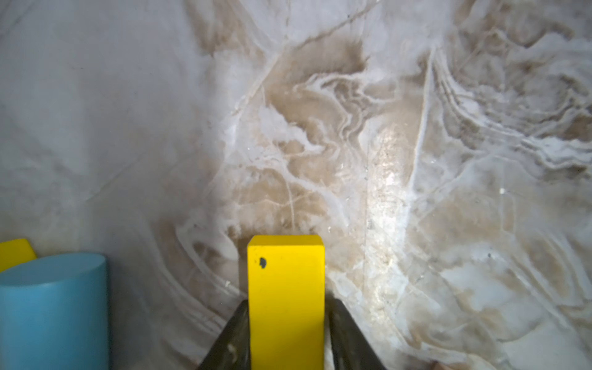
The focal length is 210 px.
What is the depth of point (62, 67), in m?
0.088
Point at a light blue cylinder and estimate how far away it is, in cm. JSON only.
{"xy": [54, 318], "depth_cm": 7.0}
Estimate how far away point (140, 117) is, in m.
0.090
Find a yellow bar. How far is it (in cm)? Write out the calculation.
Pixel: (284, 260)
Endpoints: (248, 302), (324, 302)
Size in the image = 324 - 248 = 76 px
Physical size ≈ 2.9 cm
Distance = focal length · physical size / size in the image = 210 · 2.9 / 76 = 8.0 cm
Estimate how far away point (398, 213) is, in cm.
9.3
